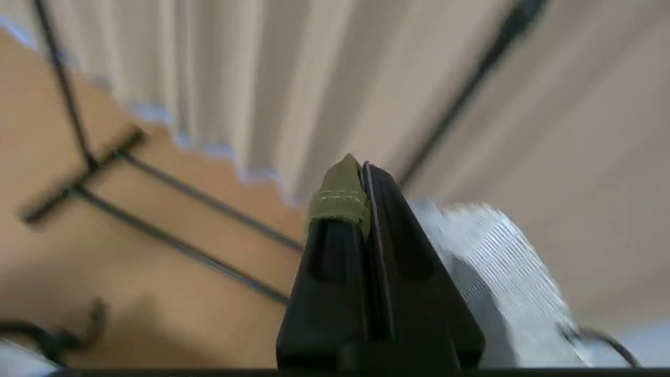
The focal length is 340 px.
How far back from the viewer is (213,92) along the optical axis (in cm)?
91.3

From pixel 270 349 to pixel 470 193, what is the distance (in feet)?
1.851

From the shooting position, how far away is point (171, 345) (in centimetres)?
71.9

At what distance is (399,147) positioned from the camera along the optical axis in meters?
0.851

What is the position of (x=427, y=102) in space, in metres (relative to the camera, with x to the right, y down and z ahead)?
(0.207, -0.185, 0.742)

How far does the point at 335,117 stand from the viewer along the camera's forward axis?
843mm

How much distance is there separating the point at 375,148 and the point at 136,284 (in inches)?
25.54

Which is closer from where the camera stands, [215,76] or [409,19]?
[409,19]

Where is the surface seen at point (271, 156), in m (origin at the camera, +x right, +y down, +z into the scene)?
(-0.185, -0.094, 1.043)

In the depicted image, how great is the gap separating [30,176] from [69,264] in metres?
0.261

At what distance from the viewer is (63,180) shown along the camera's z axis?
841mm

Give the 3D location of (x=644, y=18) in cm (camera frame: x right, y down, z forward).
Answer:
(49.8, -26.9, 54.2)

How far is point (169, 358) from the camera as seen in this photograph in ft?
2.307

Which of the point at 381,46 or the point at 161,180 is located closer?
the point at 381,46

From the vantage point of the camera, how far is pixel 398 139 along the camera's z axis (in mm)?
839

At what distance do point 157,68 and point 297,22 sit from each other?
45.4cm

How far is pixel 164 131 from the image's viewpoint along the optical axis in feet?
3.298

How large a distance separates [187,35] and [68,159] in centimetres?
45.6

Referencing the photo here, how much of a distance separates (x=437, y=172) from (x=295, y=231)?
425 mm

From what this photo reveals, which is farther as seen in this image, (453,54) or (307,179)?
(307,179)

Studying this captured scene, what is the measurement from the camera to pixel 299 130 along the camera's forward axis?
0.929 metres
